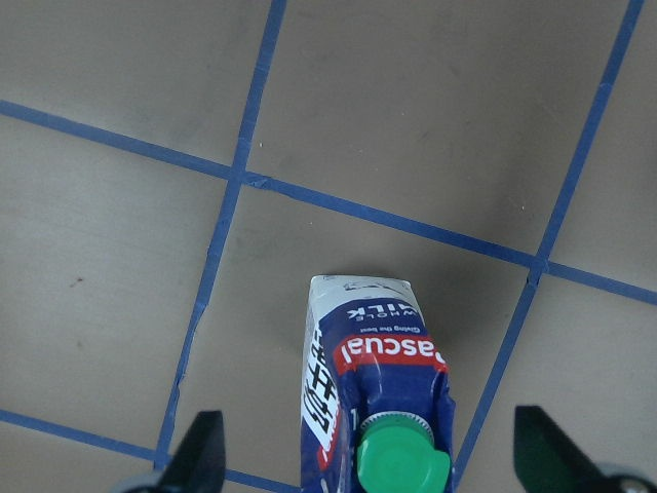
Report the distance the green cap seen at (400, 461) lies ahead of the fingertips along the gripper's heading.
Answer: 15 millimeters.
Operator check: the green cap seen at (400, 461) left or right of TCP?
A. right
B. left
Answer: A
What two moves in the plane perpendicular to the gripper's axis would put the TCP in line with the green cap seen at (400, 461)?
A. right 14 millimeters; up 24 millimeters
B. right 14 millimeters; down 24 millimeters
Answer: B
